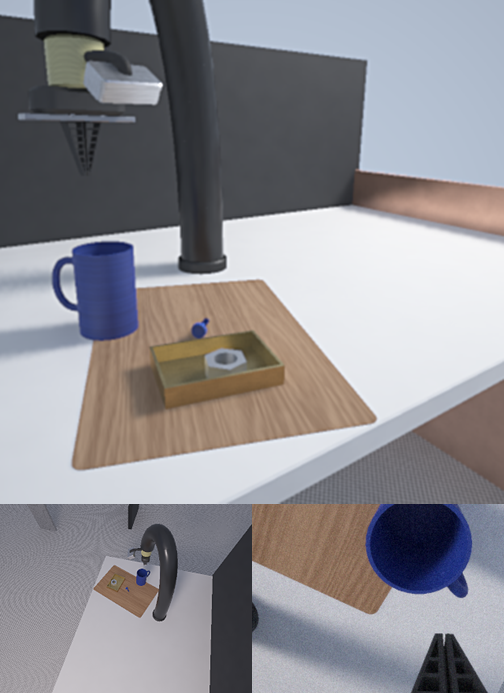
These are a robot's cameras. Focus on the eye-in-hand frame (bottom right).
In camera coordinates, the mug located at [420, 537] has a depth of 11 inches.
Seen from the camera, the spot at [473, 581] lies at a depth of 12 inches.
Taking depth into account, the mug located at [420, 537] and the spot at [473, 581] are 3 inches apart.
